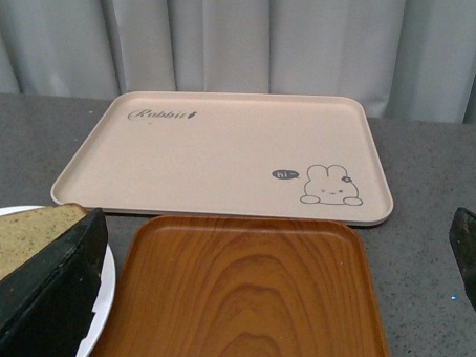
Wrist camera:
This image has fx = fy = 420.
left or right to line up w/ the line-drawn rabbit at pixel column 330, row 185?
right
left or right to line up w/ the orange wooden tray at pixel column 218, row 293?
left
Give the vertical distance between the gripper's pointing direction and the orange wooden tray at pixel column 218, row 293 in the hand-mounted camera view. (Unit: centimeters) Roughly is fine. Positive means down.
+24
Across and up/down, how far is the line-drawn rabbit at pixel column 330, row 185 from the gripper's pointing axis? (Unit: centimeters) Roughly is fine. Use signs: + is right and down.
[+10, +24]
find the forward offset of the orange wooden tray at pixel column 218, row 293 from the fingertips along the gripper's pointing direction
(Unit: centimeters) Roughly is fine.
17
